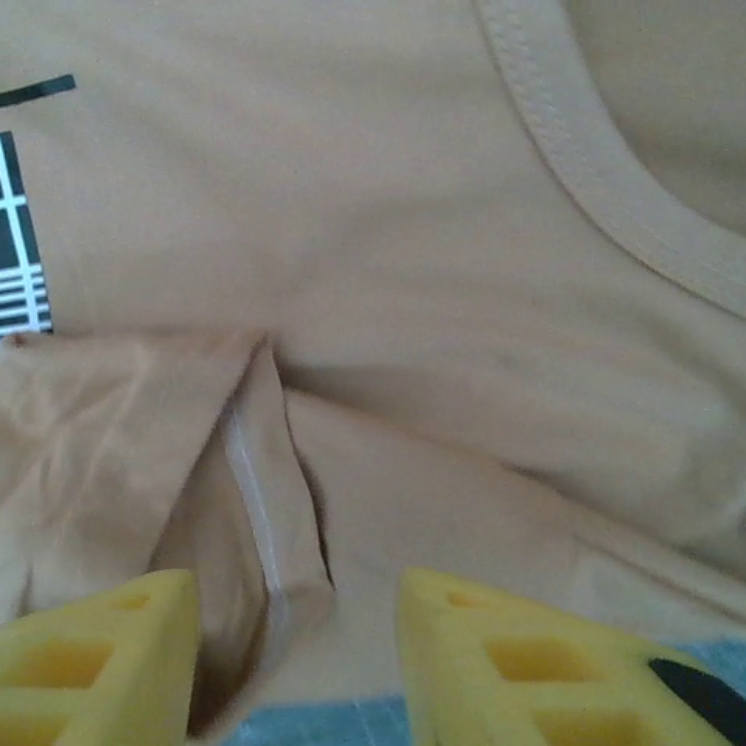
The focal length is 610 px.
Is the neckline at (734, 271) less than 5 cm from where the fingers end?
no
